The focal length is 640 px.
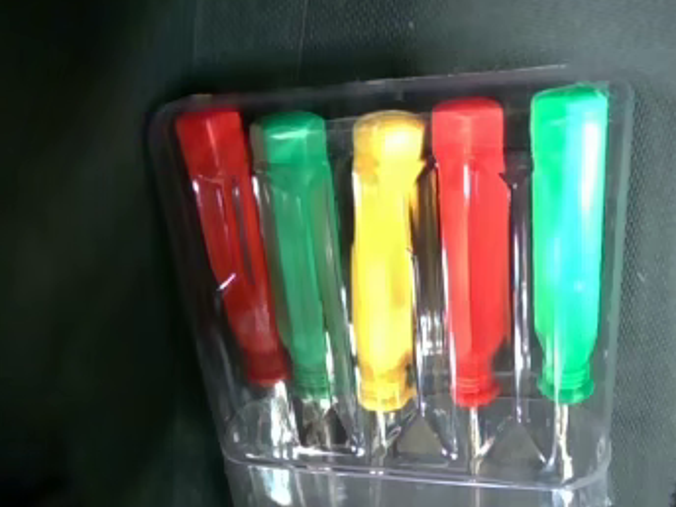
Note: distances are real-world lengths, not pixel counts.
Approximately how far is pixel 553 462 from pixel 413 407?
2.9cm

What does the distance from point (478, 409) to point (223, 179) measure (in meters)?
0.06

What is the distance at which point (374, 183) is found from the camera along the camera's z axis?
0.344ft

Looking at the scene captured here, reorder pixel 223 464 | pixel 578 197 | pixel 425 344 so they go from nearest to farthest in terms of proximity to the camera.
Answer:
pixel 578 197
pixel 425 344
pixel 223 464

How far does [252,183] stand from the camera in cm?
11.1

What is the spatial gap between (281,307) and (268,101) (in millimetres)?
37

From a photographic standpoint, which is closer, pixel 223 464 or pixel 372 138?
pixel 372 138

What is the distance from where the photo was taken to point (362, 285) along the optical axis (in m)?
0.11

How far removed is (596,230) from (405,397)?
0.05 metres

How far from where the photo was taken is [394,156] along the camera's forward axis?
10.3 centimetres

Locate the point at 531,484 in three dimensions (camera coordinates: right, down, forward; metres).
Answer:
(0.038, 0.046, 0.122)

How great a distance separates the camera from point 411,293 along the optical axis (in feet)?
0.37

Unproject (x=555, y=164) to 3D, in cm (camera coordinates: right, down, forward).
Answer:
(3.3, -1.3, 9.4)

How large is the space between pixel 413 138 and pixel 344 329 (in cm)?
3.7

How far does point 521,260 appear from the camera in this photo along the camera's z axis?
107mm

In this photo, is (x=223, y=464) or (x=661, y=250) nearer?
(x=661, y=250)

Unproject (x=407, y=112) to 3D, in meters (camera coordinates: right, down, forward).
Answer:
(0.012, -0.023, 0.106)

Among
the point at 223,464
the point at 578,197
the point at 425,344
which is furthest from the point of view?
the point at 223,464

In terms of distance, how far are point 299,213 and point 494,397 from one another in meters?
0.05

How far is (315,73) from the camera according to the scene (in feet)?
0.37

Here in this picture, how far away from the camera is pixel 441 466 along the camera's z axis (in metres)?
0.12

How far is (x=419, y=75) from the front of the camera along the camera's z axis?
0.11m
